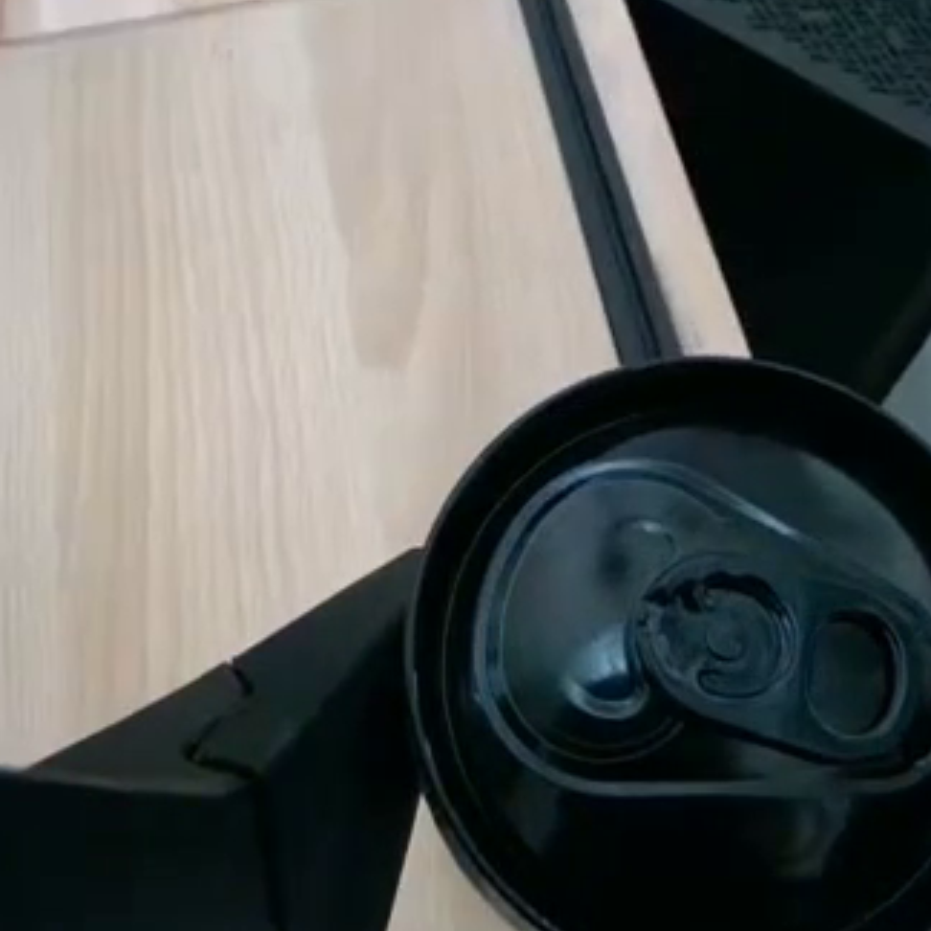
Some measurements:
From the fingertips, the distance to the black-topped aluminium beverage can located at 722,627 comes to 37 millimeters.
